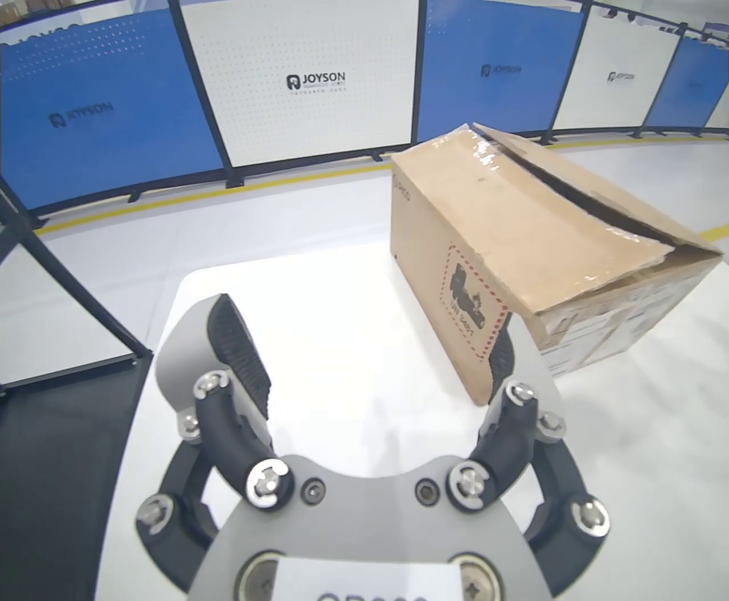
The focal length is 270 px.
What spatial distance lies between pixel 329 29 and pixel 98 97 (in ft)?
4.736

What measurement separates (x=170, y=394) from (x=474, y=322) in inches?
9.66

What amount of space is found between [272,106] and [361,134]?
0.669m

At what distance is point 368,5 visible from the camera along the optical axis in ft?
5.168

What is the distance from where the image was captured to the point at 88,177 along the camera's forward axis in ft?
5.591

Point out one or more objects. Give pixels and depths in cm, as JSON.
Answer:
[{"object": "panels", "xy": [296, 112], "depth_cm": 188.2}]

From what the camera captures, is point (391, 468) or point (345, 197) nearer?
point (391, 468)

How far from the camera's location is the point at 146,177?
1.830 metres

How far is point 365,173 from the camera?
214.6 cm

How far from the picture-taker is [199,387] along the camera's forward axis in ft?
0.264

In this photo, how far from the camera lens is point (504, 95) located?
2.168 meters

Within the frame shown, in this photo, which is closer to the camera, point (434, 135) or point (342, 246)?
point (342, 246)

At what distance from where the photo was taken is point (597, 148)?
8.206 feet

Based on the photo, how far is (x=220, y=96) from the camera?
1.680 meters

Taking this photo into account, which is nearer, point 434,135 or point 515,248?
point 515,248

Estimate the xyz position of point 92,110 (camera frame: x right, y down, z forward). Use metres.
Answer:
(-1.681, -1.140, 1.472)

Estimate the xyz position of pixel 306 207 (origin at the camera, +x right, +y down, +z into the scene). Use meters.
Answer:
(-0.438, -0.629, 1.822)

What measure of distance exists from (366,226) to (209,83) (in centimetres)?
134.7
